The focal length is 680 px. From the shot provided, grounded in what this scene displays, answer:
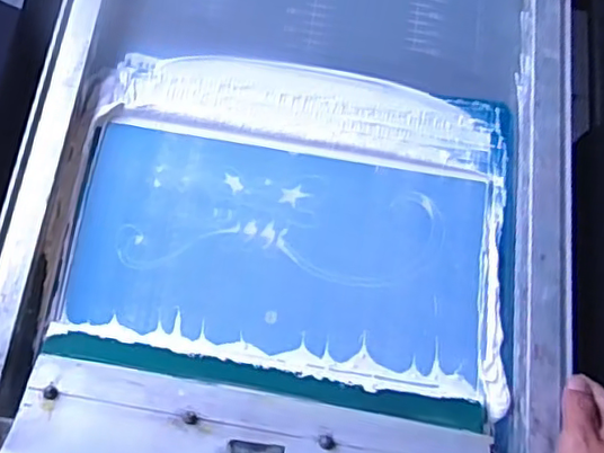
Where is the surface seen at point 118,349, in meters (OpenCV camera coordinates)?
(-0.145, 0.096, 0.539)

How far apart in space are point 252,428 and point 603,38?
49.7 centimetres

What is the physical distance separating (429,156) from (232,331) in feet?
0.763

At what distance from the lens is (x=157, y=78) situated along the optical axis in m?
0.604

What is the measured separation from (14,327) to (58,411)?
0.075 metres

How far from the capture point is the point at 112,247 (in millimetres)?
566

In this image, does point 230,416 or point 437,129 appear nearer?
point 230,416

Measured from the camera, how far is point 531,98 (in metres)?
0.614

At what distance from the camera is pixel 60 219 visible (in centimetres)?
56.4

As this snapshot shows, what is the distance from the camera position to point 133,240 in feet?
1.872

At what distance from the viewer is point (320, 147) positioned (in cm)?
60.6

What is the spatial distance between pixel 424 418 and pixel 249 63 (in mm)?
334

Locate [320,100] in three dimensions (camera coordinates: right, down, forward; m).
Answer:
(0.016, -0.116, 0.616)

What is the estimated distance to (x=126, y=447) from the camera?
1.615 ft

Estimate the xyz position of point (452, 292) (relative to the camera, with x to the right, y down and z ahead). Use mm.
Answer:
(124, 53, 593)

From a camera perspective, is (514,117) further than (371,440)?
Yes

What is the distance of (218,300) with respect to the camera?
0.569 metres

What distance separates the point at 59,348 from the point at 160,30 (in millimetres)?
295

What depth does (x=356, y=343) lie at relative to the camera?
0.575 m

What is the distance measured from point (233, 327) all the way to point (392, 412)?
13.9 cm

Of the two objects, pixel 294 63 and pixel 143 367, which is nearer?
pixel 143 367
